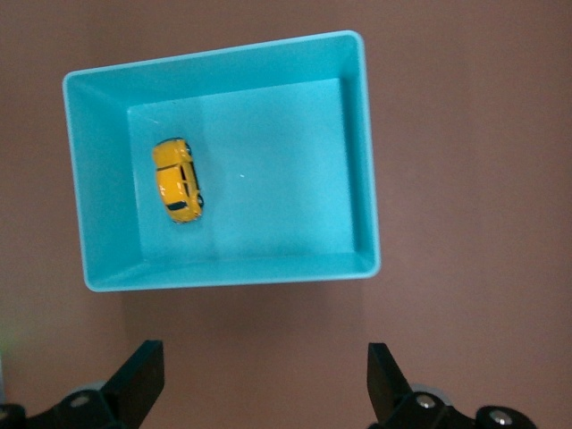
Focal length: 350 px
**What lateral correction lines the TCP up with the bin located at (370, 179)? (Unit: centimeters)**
right by 9.1 cm

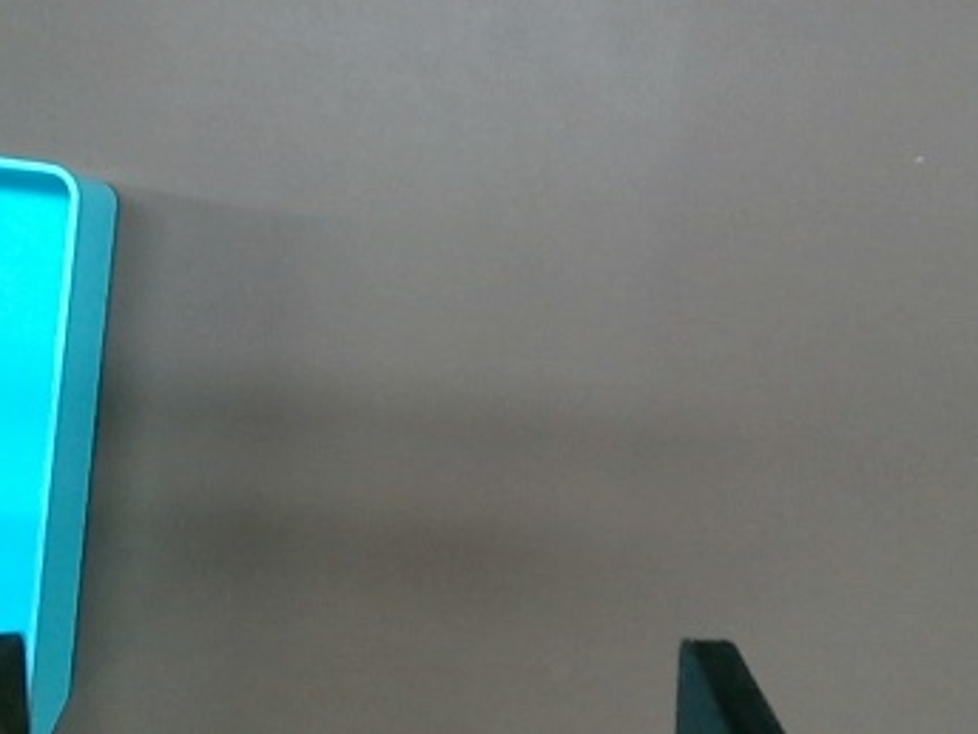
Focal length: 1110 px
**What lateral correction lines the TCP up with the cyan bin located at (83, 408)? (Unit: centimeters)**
left by 17.1 cm

